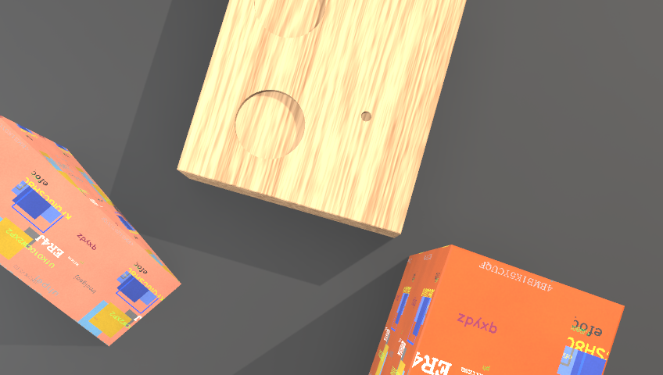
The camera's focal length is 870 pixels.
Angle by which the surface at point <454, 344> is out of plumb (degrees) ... 90°
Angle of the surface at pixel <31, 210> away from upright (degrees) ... 43°
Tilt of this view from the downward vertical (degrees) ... 6°
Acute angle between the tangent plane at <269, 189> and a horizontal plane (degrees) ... 0°
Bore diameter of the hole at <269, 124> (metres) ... 0.04 m
